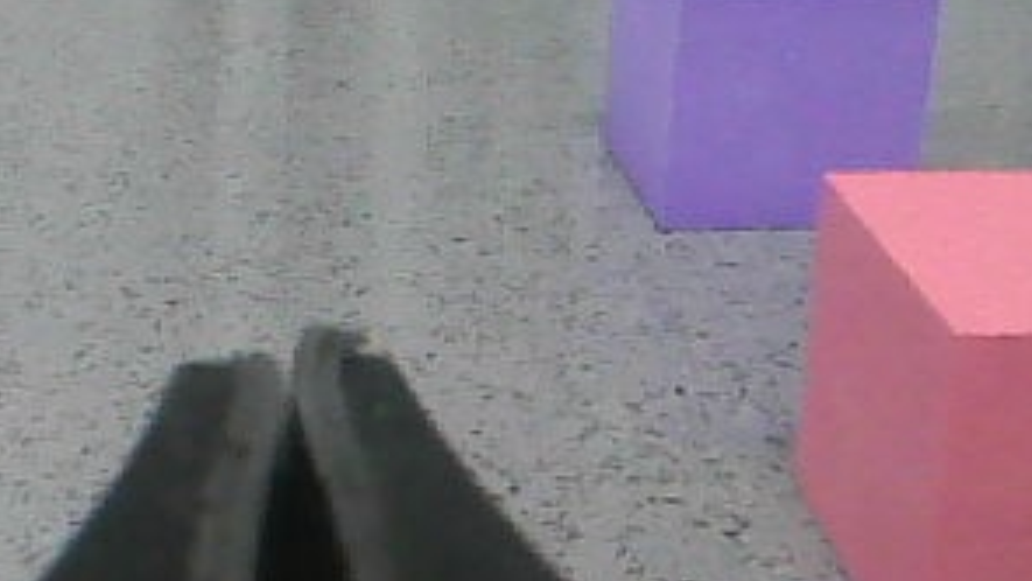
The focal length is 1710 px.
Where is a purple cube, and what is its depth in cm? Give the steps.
Location: (771, 47)
Edge pixels: (609, 79), (927, 73)
Size in the image = sqrt((927 - 609)^2 + (79 - 73)^2) = 318 px
Physical size ≈ 7.9 cm
Depth = focal length * physical size / size in the image = 1710 * 7.9 / 318 = 42.5 cm
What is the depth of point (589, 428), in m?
0.323
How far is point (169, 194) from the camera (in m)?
0.433
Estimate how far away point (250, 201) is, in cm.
42.8
